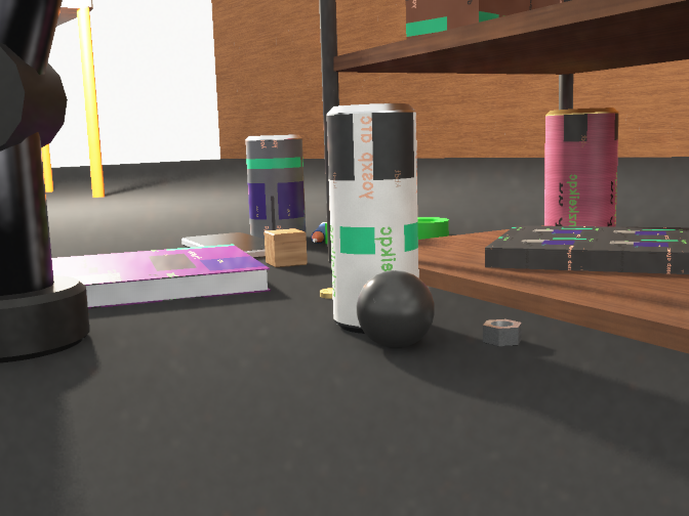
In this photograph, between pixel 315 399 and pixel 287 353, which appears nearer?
pixel 315 399

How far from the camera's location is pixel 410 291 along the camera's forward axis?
39.3 centimetres

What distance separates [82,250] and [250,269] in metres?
0.354

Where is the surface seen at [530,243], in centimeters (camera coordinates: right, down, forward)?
(14.7, -1.2, 59.3)

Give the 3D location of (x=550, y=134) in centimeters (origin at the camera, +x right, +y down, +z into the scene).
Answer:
(19.5, -11.7, 71.3)

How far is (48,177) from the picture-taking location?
2.025 m

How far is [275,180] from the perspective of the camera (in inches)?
33.04

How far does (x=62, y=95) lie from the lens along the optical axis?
0.446 metres

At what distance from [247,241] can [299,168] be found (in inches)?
4.35

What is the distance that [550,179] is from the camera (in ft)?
2.358

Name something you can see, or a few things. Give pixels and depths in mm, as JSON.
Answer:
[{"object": "can", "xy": [370, 199], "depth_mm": 425}, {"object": "ball", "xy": [395, 308], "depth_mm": 389}]

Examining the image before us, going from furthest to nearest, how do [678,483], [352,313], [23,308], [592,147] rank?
[592,147] → [352,313] → [23,308] → [678,483]

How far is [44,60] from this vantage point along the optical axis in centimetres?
41.7

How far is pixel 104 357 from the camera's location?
1.336 ft

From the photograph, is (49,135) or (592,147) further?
(592,147)

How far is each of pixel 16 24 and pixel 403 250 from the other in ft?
0.808

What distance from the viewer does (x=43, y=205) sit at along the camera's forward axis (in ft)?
1.404

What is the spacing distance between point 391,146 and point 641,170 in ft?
5.994
